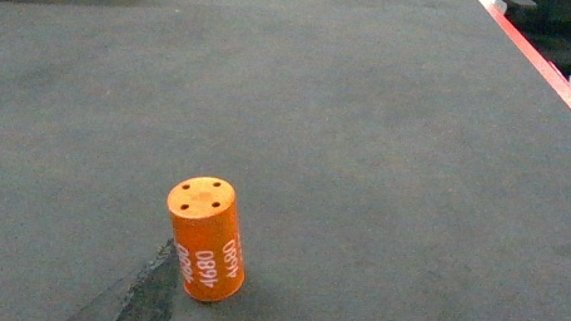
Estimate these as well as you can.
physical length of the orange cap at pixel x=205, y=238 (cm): 9.0
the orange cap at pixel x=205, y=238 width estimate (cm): 4.2
